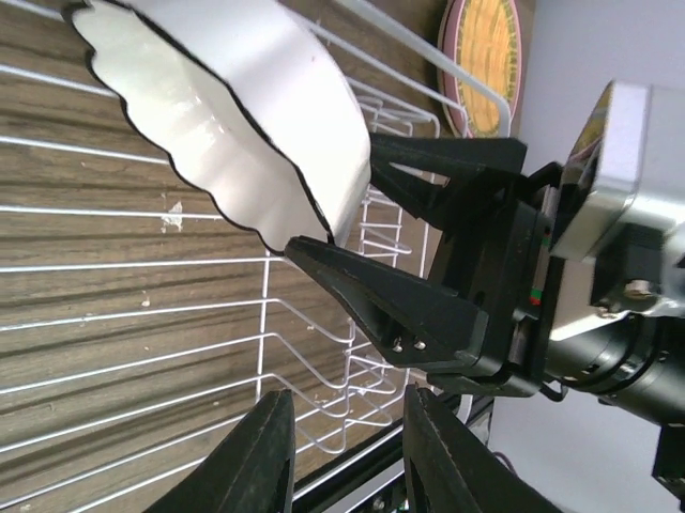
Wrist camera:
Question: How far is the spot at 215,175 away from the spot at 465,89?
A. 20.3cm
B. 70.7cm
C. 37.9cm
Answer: C. 37.9cm

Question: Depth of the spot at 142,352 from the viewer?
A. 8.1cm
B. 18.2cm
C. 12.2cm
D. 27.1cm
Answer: D. 27.1cm

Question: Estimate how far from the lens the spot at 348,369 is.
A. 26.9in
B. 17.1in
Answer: B. 17.1in

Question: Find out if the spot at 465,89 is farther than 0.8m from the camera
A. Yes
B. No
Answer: B. No

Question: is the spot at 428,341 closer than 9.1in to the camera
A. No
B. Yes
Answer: B. Yes

